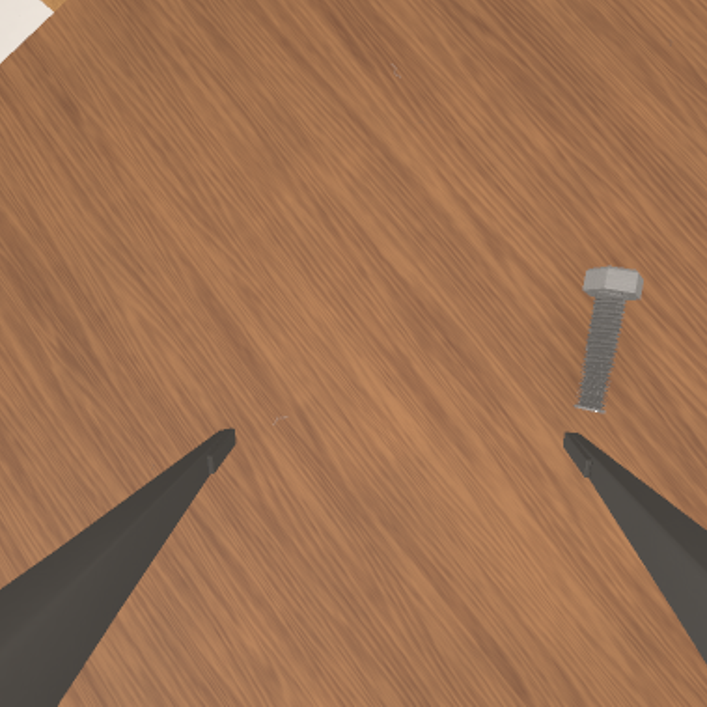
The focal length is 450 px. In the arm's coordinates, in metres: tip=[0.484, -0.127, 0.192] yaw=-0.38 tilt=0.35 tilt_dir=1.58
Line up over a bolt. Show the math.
Bolt: pixel (605, 329)
Spot straight below the gripper: (430, 403)
Gap right in the picture ≈ 0.089 m
Gap up in the picture ≈ 0.041 m
Picture right, in the arm's axes = (cos(yaw), sin(yaw)) = (cos(-0.38), sin(-0.38)) = (0.929, -0.371)
Picture up, in the arm's axes = (-sin(yaw), cos(yaw)) = (0.371, 0.929)
Move = gap right × picture right + gap up × picture up = 0.089 × (0.929, -0.371) + 0.041 × (0.371, 0.929) = (0.098, 0.005) m
New position = tip + move = (0.484, -0.127) + (0.098, 0.005) = (0.582, -0.122) m
Length of the move = √(0.098² + 0.005²) = 0.098 m
Lined up already (within 0.02 m)? 0.098 ≥ 0.02, so no
